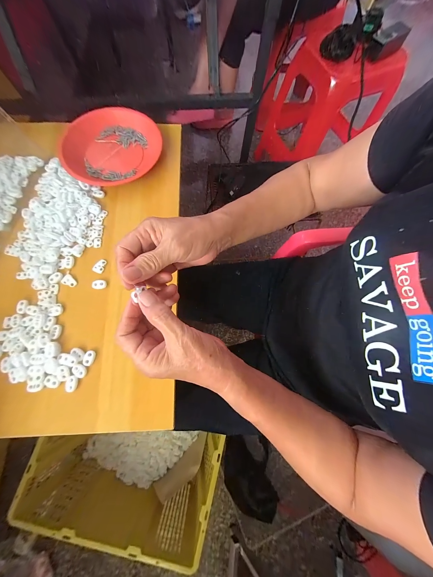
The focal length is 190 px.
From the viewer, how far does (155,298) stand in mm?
198

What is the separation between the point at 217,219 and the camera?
0.757 feet

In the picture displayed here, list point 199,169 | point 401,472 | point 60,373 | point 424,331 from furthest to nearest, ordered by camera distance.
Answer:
point 199,169 > point 60,373 > point 401,472 > point 424,331

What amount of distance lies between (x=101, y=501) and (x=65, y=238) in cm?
72.9

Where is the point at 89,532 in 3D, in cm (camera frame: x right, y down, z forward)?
(-31.0, 59.6, 47.3)

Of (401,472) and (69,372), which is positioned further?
(69,372)

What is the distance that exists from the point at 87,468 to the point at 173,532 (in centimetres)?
33.6

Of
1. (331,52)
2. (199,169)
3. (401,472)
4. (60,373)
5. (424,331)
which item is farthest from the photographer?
(199,169)

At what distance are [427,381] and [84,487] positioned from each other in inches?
34.31

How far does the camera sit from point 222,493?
683 millimetres

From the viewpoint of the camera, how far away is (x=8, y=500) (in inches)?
25.33

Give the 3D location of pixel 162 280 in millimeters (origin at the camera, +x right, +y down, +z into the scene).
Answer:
(-61, -9, 220)

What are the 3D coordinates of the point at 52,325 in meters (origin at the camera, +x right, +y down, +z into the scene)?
(-0.260, 0.058, 0.307)

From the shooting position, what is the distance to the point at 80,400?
0.924 ft

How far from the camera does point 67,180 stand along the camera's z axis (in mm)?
370

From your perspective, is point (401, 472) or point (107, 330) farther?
point (107, 330)

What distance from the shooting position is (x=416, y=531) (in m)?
0.163

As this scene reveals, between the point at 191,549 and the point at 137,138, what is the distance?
39.31 inches

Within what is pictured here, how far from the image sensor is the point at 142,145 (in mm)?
414

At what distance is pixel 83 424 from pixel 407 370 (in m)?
0.386

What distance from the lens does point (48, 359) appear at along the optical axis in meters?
0.289

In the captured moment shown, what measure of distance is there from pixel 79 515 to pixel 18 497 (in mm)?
155
